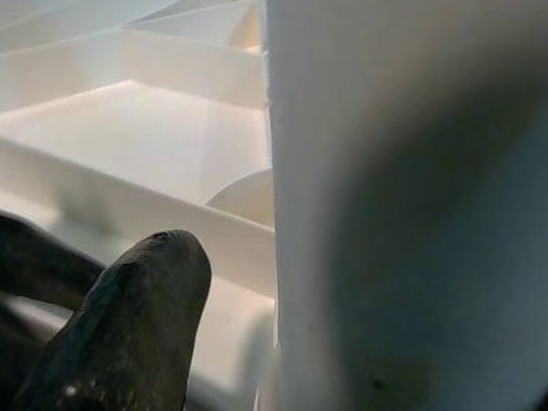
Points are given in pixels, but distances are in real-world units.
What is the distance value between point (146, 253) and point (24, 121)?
0.665ft

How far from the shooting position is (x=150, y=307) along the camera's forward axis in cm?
6.9

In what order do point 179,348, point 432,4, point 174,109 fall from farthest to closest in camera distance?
point 174,109, point 179,348, point 432,4

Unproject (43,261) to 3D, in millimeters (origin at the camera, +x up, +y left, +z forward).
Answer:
(-16, 65, 140)

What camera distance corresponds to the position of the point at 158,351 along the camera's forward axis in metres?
0.07

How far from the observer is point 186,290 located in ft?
0.25

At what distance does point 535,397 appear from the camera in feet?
0.21

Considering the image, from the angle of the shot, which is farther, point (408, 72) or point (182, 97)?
point (182, 97)

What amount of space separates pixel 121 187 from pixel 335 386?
12.2 centimetres

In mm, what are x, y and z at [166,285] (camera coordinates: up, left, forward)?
(-12, 16, 74)

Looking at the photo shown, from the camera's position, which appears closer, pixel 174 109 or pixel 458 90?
pixel 458 90

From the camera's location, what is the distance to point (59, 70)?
273mm

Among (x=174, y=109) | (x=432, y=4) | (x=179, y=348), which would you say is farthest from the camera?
(x=174, y=109)

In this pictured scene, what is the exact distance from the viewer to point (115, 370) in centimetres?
6.1

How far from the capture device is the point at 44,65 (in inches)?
10.71

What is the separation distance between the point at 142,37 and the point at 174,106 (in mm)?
56

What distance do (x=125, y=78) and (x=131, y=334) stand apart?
0.26 metres

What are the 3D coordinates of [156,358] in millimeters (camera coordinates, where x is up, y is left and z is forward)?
(-20, 16, 66)

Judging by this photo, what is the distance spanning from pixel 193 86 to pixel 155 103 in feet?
0.09

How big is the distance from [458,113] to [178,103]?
9.47 inches

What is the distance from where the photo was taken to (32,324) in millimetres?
132

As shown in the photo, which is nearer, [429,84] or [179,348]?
[429,84]

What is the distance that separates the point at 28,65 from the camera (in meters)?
0.27
